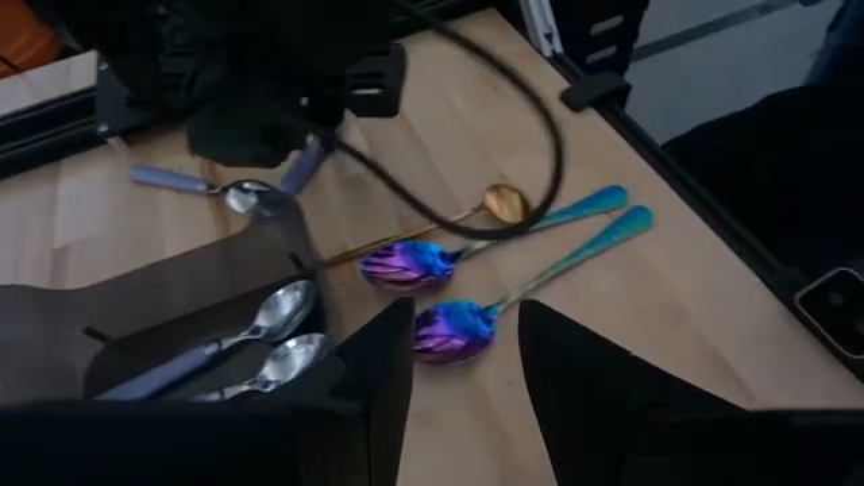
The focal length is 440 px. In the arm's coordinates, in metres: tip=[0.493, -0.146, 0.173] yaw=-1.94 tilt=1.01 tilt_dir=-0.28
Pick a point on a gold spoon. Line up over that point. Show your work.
Gold spoon: at (502, 203)
Where the gripper would land: (494, 463)
Gap right in the picture ≈ 0.020 m
Gap up in the picture ≈ 0.172 m
Picture right, in the arm's axes = (cos(yaw), sin(yaw)) = (cos(-1.94), sin(-1.94)) = (-0.361, -0.933)
Picture up, in the arm's axes = (-sin(yaw), cos(yaw)) = (0.933, -0.361)
Move = gap right * picture right + gap up * picture up = 0.020 * (-0.361, -0.933) + 0.172 * (0.933, -0.361) = (0.153, -0.081) m
Goal = tip + move = (0.493, -0.146) + (0.153, -0.081) = (0.646, -0.227) m
Distance to move = sqrt(0.153^2 + (-0.081)^2) = 0.173 m
Lined up before the move (within 0.02 m)? 0.173 >= 0.02, so no
